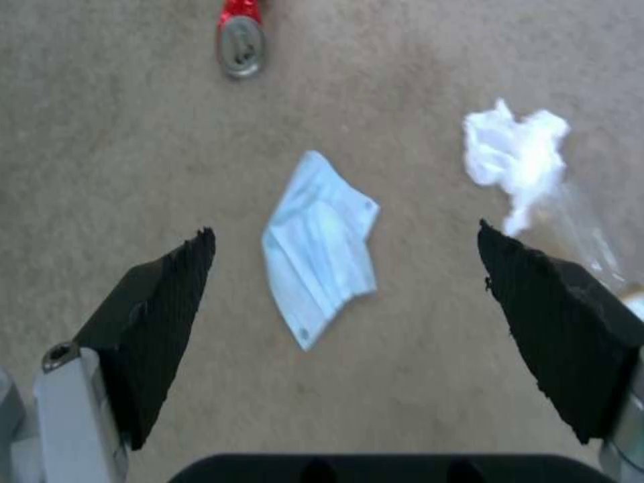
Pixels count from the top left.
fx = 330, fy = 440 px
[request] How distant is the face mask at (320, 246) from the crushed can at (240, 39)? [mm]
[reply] 175 mm
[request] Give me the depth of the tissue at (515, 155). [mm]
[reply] 314 mm
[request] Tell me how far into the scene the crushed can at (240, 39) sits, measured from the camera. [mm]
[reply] 322 mm
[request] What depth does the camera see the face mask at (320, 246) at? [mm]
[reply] 292 mm
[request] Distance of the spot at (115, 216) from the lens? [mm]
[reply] 301 mm
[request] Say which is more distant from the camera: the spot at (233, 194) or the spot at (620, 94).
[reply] The spot at (620, 94)
